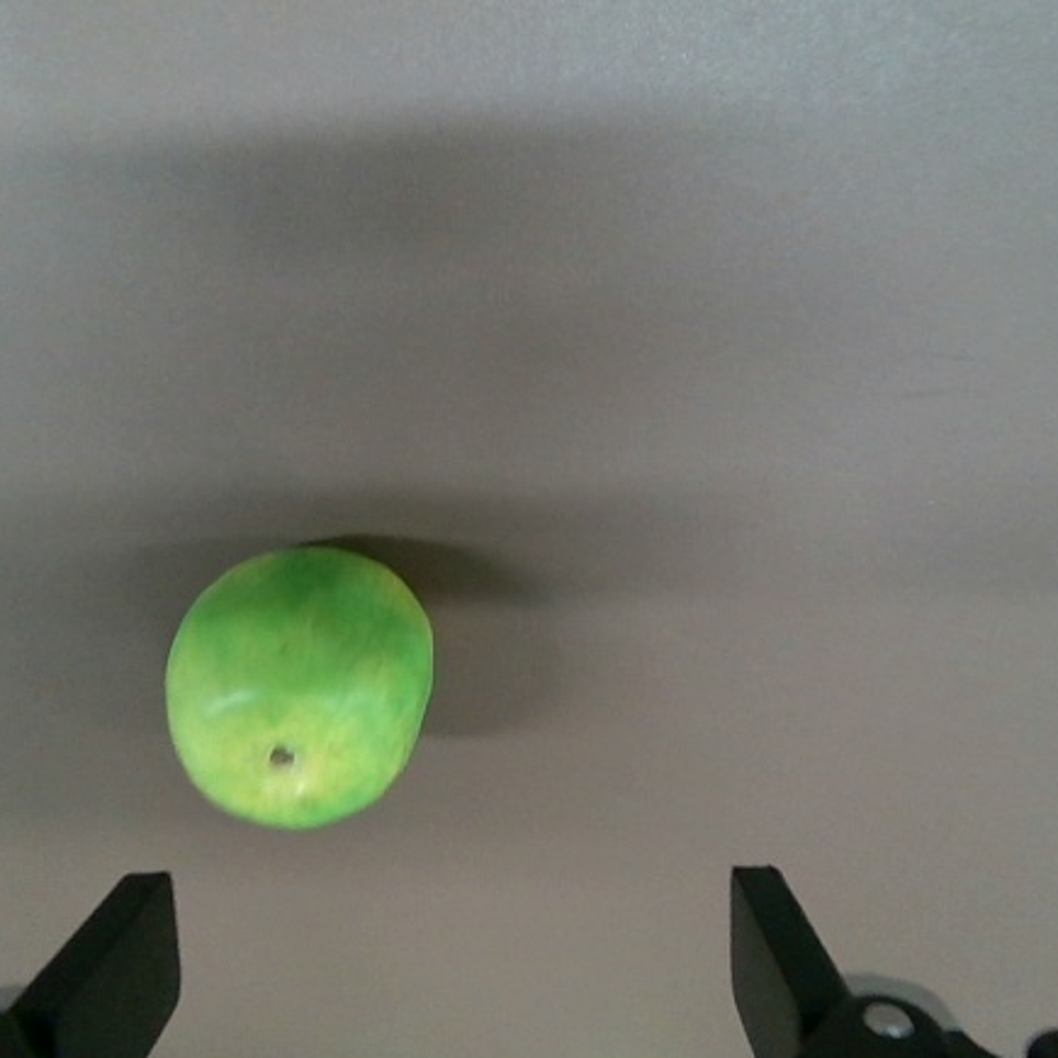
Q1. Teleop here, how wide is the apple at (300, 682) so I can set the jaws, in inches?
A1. 3.0in

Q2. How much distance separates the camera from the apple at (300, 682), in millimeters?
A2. 258mm

